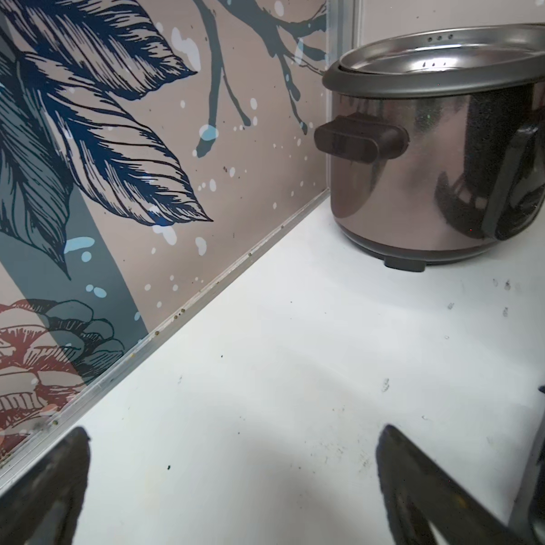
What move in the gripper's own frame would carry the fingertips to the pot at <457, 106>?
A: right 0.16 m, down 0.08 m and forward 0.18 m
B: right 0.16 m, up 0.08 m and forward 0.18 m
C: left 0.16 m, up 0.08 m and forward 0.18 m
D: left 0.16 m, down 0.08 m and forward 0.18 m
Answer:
B
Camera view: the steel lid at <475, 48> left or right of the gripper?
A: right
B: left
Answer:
A
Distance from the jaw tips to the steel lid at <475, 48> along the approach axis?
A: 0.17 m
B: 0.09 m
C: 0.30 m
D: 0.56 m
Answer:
C
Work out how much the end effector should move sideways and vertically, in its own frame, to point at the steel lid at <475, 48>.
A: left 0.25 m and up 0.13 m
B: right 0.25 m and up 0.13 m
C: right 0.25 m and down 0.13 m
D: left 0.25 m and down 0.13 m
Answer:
B
